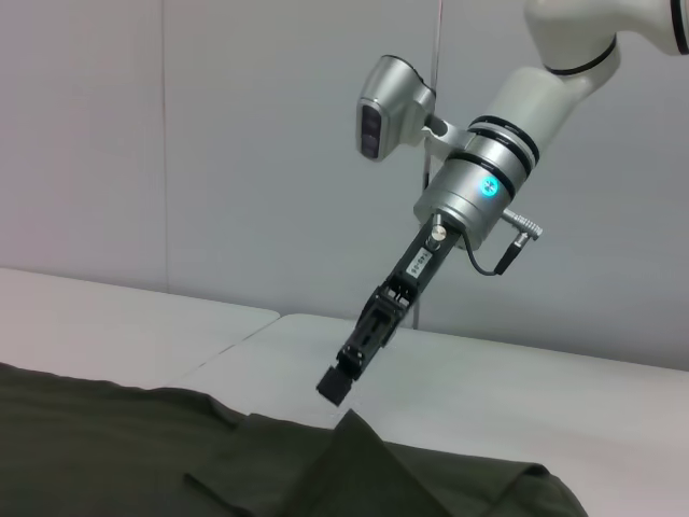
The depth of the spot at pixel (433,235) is forty-six centimetres.
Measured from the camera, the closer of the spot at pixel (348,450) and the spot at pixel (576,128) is the spot at pixel (348,450).
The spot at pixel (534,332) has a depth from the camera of eighty centimetres.
